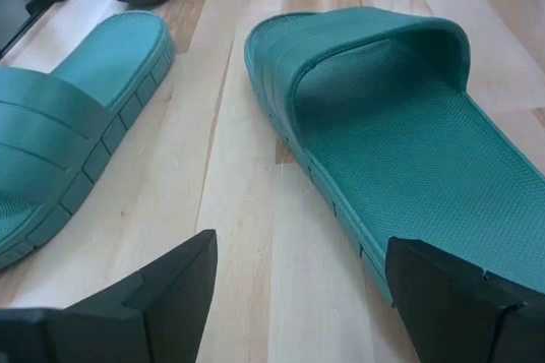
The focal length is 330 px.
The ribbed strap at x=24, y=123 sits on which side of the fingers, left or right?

left

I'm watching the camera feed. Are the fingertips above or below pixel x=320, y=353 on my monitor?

Above

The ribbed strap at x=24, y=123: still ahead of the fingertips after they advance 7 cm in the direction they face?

Yes

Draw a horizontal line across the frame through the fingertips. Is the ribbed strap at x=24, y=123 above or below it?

Above

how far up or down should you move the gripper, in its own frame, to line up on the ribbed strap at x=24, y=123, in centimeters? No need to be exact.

up 2

